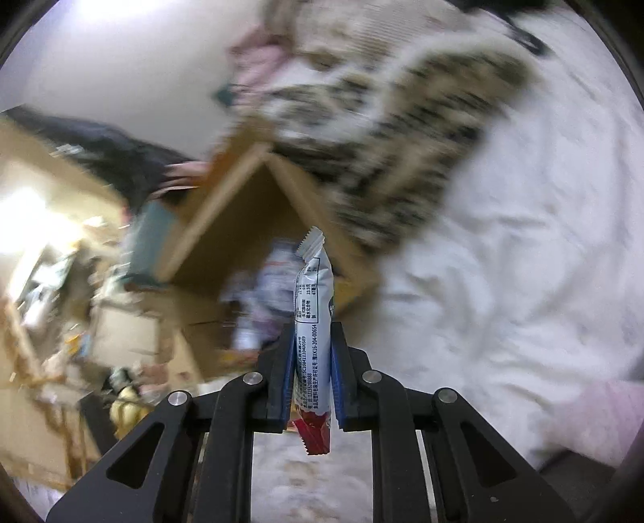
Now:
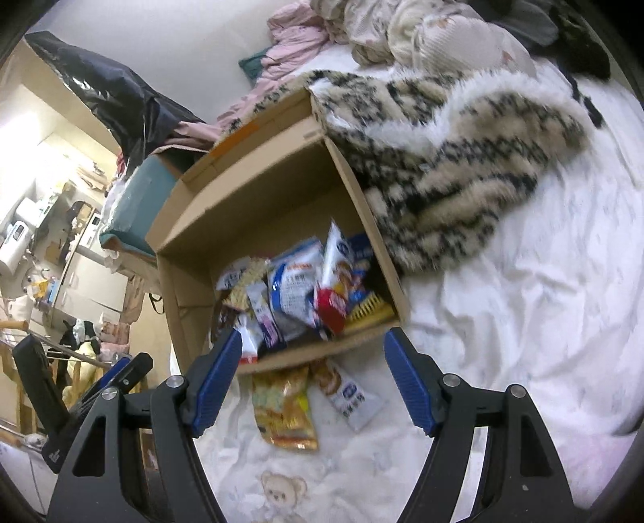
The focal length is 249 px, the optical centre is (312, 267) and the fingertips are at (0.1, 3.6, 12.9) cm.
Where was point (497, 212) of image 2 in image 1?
[442, 170]
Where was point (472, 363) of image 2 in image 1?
[450, 321]
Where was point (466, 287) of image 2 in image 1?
[429, 248]
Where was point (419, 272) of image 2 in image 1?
[384, 246]
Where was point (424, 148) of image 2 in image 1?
[364, 135]
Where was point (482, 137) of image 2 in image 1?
[412, 106]
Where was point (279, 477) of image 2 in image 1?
[298, 464]
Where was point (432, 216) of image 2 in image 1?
[377, 193]
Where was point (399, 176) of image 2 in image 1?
[349, 166]
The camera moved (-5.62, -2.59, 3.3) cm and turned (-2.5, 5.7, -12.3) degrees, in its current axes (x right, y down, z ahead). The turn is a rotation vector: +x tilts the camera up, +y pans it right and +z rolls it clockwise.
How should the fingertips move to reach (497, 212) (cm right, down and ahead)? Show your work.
In image 1: (442, 170)
Lens distortion: too large to triangulate
Depth ≈ 20.0 cm
Right of the camera ≈ 19.2 cm
Down from the camera ≈ -5.7 cm
From the fingertips = (right, down, depth) - fingertips = (19.2, -5.7, 20.0) - (0.1, 3.6, 12.9) = (19.1, -9.3, 7.1) cm
Would closing now pinch that exact spot? no
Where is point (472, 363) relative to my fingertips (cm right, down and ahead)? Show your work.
In image 1: (450, 321)
Lens distortion: too large to triangulate
Depth ≈ 18.3 cm
Right of the camera ≈ 14.9 cm
Down from the camera ≈ 8.9 cm
From the fingertips = (right, down, depth) - fingertips = (14.9, 8.9, 18.3) - (0.1, 3.6, 12.9) = (14.8, 5.3, 5.4) cm
Would closing now pinch that exact spot? no
